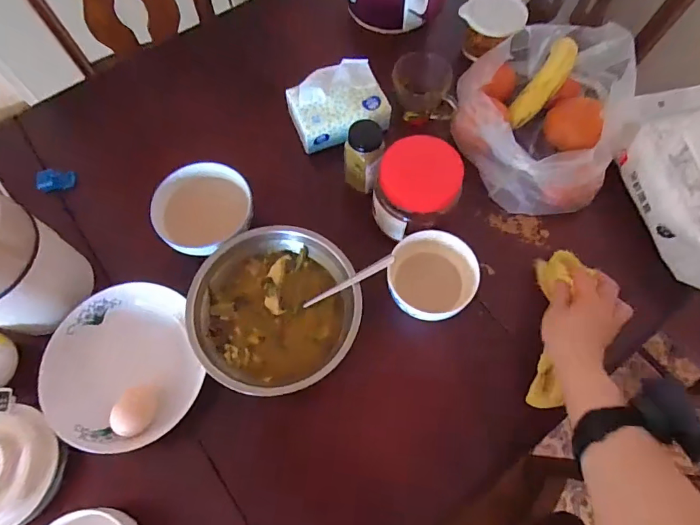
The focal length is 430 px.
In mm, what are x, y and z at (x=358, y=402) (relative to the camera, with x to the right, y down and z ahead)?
(12, 183, 569)

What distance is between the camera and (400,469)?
1.776 feet

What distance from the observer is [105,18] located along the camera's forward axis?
1088 mm

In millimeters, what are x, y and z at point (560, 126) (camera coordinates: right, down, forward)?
(299, -194, 616)

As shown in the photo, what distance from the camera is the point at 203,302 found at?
51.5 cm

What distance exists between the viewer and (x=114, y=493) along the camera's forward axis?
19.93 inches

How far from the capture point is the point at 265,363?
50.3cm

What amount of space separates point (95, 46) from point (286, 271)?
99.5 centimetres

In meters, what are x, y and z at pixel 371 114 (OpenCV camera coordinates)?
(0.031, -0.211, 0.621)

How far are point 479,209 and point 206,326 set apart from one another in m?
0.393

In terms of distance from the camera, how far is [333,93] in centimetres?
61.8

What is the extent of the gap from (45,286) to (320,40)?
0.660 metres

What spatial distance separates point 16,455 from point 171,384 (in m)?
0.160

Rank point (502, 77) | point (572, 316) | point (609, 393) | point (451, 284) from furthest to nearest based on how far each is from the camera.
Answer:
point (502, 77) → point (451, 284) → point (572, 316) → point (609, 393)

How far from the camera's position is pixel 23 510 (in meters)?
0.444

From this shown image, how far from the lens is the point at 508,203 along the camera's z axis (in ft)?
1.989

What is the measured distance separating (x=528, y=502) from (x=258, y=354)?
54.7 centimetres

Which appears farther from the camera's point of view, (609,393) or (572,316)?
(572,316)

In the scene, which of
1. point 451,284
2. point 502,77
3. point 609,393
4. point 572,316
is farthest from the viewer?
point 502,77

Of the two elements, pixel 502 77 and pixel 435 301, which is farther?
pixel 502 77

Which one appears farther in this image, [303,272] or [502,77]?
[502,77]

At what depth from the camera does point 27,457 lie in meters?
0.454

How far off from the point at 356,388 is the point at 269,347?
13.6cm
